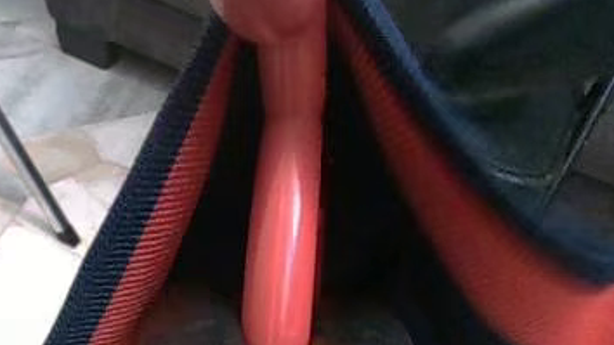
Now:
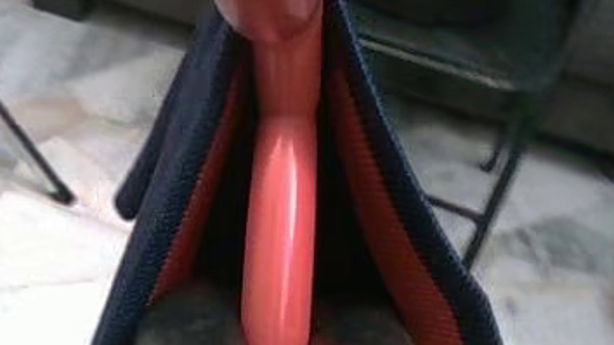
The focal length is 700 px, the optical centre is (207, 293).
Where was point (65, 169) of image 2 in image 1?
[73, 210]
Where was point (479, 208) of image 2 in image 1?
hidden
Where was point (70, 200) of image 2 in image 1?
[75, 241]
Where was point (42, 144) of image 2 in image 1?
[54, 184]
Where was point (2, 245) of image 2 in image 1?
[2, 279]
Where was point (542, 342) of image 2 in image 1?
out of view
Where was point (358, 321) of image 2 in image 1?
on the gripper
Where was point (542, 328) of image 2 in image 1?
out of view
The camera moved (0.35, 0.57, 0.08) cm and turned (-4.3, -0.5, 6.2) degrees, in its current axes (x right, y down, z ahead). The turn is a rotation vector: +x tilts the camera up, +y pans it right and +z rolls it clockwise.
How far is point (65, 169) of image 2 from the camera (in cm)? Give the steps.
Same point in image 1: (73, 210)
Lens distortion: small
With the camera's turn undone = (73, 210) rotated by (4.3, 0.5, -6.2) degrees = (67, 171)
Disparity in x = 67 − 65 = 2 px, too small to triangulate
Depth ≈ 109.6 cm
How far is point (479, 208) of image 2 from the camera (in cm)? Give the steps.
Same point in image 1: hidden, so can't triangulate
Depth ≈ 114.0 cm
